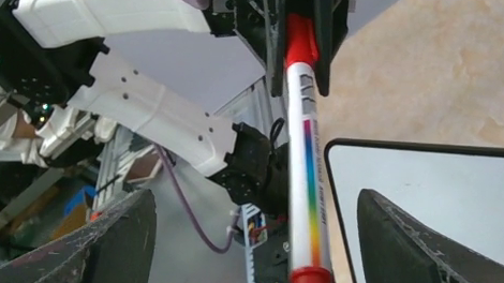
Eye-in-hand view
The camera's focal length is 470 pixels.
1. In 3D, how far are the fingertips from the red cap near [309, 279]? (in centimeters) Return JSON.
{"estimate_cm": 4.6}
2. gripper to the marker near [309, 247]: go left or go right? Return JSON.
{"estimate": "right"}
